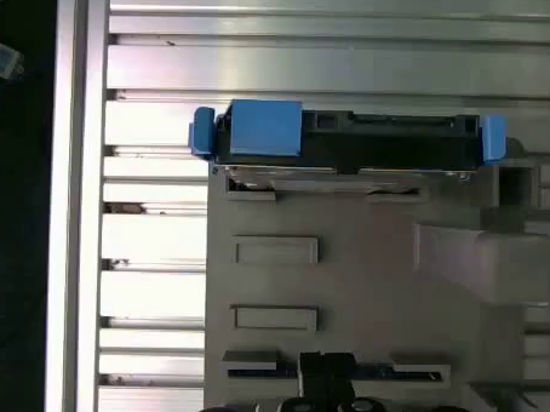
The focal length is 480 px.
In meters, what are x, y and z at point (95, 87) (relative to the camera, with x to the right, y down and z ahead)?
(-0.127, -0.083, 0.340)

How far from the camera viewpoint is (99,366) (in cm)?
34.0

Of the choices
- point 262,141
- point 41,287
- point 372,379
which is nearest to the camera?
point 262,141

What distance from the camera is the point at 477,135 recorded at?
0.584 feet

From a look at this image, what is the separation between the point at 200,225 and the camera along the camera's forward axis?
0.34 meters

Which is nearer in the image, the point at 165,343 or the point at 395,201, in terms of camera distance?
the point at 395,201

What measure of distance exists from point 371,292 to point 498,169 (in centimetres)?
11.4

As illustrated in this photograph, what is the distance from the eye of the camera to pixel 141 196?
34.0 cm

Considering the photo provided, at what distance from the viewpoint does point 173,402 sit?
1.107 ft

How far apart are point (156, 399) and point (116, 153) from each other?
17.3 centimetres

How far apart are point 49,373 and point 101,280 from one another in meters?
0.07

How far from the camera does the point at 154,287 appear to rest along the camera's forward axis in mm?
339

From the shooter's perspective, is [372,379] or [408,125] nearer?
[408,125]

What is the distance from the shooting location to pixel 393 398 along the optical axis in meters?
0.32

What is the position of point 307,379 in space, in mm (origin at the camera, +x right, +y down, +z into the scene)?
(9, 48, 134)

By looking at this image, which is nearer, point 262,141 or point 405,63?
point 262,141

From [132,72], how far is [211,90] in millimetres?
57

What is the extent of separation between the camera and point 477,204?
1.007ft

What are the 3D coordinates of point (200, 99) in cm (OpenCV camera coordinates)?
(-5.2, -7.5, 33.9)

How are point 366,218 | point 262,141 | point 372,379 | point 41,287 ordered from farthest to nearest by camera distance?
point 41,287 > point 366,218 > point 372,379 > point 262,141

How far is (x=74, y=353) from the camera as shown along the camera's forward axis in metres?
0.34

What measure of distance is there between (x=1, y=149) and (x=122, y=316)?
1011 mm

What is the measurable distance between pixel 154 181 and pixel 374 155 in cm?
20.1
